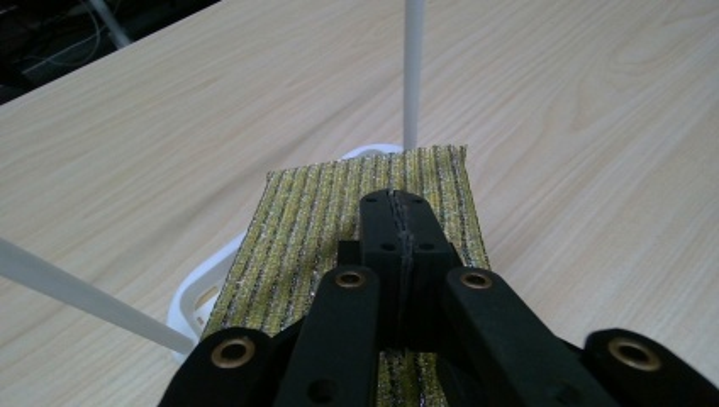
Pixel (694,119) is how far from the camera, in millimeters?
Close to 254 mm.
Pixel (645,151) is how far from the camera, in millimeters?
Close to 243 mm.
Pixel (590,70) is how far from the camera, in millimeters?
Close to 290 mm.
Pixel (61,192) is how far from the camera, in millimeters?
Close to 267 mm.
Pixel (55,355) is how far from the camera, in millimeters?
Close to 203 mm.
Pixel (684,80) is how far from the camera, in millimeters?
Close to 276 mm.
